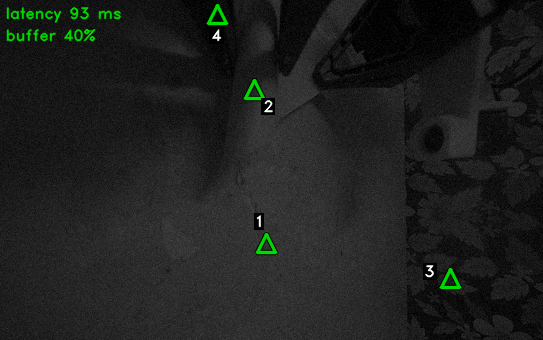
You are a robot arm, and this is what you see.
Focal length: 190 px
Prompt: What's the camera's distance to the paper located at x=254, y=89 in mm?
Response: 94 mm

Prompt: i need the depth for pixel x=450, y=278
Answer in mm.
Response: 519 mm

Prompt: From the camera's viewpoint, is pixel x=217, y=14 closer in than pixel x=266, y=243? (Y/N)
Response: Y

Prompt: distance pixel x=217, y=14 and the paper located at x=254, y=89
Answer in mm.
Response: 36 mm

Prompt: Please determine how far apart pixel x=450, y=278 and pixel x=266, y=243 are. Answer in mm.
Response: 690 mm

